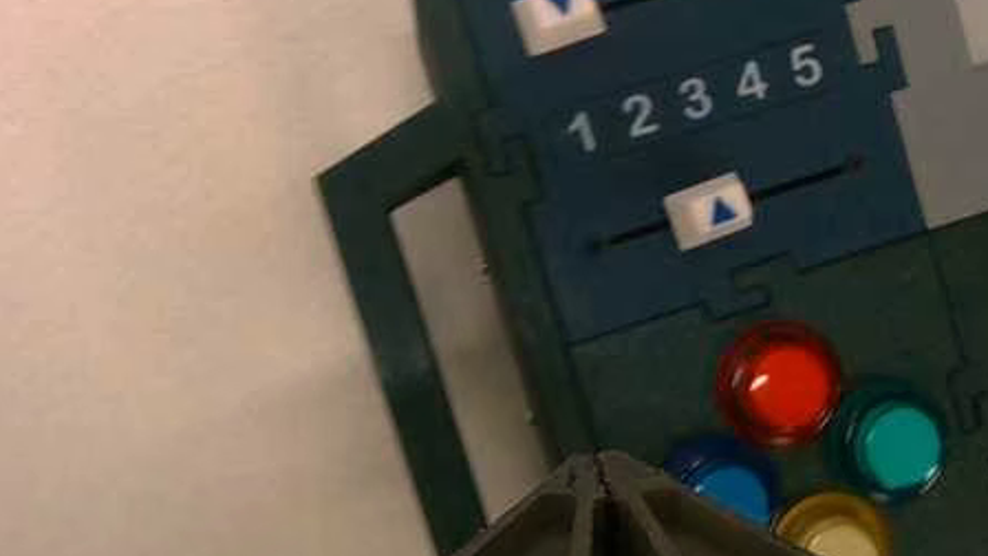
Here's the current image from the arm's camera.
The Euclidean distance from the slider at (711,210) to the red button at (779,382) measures 4.6 cm.
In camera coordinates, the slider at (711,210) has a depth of 22.7 cm.
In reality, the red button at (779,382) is 3.1 cm wide.
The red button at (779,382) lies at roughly 23.5 cm from the camera.
